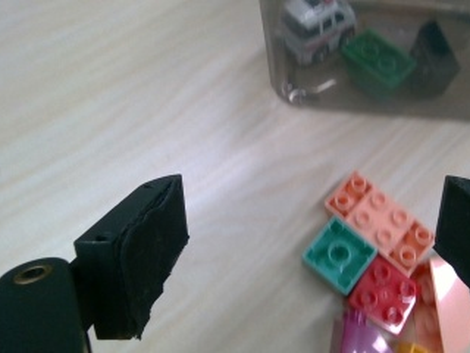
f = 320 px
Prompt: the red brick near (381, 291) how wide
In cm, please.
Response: 3.2 centimeters

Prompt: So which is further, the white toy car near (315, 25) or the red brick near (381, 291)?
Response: The white toy car

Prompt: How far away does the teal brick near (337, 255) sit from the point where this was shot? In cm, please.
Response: 18.7 centimeters

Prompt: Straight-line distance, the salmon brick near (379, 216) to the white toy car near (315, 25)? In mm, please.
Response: 144 millimeters

